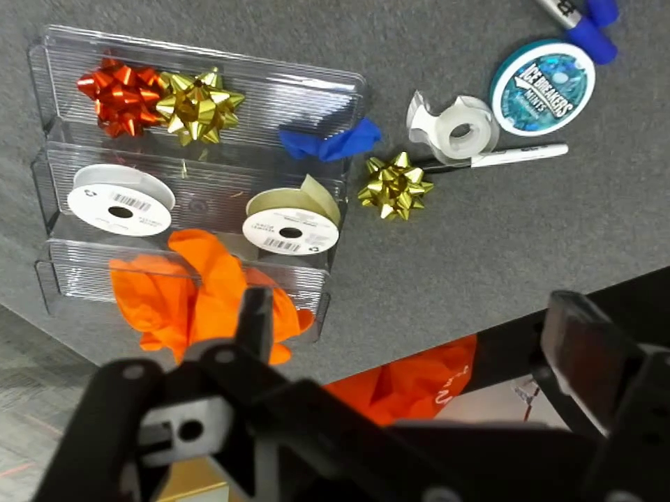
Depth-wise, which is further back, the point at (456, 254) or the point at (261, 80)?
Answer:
The point at (456, 254)
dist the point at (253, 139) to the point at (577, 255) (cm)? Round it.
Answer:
37 cm
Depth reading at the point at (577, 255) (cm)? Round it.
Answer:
57 cm
